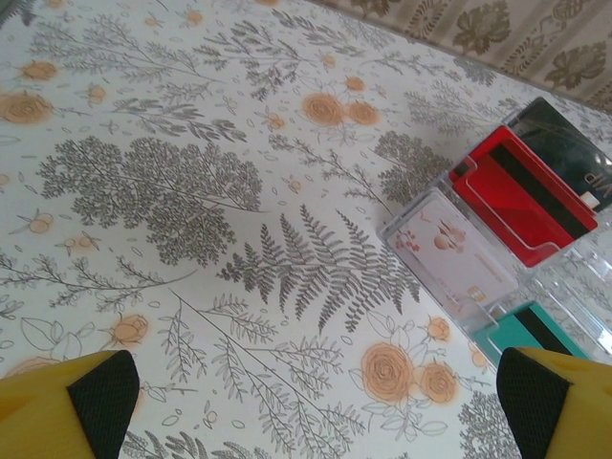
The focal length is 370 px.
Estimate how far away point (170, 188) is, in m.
0.279
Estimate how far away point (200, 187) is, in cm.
28.6
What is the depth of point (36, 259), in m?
0.234
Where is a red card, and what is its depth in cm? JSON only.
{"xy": [521, 196], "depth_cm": 26.9}
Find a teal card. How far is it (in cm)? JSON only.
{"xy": [531, 330], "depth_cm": 26.4}
